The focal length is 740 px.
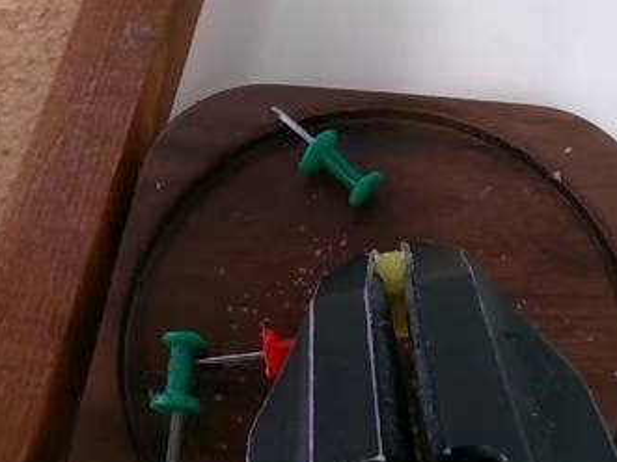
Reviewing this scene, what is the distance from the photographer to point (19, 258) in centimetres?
12.7

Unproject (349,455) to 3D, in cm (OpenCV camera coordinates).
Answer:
(0.4, 1.9, 6.3)

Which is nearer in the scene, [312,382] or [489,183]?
[312,382]

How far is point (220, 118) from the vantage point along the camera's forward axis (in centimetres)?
13.7

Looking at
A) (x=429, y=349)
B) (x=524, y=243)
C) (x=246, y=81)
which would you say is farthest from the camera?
(x=246, y=81)

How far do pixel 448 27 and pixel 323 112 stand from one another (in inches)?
1.63

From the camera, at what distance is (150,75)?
144 millimetres

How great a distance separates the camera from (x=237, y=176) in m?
0.14

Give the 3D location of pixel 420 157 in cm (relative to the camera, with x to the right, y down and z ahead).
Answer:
(2.1, -1.4, 13.8)

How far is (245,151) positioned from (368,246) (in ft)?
0.09

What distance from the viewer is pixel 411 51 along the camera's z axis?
0.16 meters

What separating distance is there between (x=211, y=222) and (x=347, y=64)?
0.05 m

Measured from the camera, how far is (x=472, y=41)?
0.16m

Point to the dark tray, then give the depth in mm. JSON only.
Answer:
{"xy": [578, 179], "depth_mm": 133}

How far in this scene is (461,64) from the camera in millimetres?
157

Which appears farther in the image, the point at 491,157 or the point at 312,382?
the point at 491,157

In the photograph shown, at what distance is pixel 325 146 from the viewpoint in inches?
5.31

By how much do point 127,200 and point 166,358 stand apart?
0.03 meters
